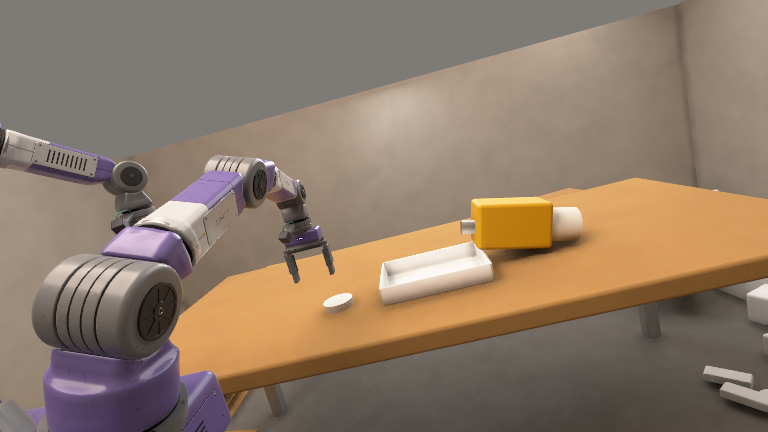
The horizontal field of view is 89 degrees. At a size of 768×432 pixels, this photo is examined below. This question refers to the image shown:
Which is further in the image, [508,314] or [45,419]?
[508,314]

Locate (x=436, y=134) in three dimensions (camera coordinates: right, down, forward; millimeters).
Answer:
(408, -633, 3069)

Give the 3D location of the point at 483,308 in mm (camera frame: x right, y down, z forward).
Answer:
(239, 222, 947)

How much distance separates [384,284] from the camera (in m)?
1.190

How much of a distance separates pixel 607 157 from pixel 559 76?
0.729 m

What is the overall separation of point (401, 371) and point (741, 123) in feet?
8.737

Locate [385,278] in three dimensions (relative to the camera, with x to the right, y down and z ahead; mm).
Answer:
(5, 198, 1252)

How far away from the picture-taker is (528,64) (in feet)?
9.664

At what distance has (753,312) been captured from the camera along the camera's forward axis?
68.99 inches

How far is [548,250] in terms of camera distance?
3.944 ft

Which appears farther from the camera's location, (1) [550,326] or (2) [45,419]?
(1) [550,326]

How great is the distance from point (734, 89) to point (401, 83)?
2175mm

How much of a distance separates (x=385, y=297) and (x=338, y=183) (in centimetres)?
215.9

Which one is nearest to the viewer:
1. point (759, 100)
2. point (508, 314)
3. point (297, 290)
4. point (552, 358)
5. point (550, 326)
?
point (508, 314)

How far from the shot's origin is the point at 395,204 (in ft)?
10.454

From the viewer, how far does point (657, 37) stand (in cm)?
287.7

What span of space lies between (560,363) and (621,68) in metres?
2.287

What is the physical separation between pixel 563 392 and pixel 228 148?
9.189 ft

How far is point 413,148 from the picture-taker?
10.156 ft

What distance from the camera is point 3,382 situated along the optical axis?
6.301ft

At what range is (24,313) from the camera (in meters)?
2.096

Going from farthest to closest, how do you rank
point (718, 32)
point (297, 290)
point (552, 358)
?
1. point (718, 32)
2. point (552, 358)
3. point (297, 290)
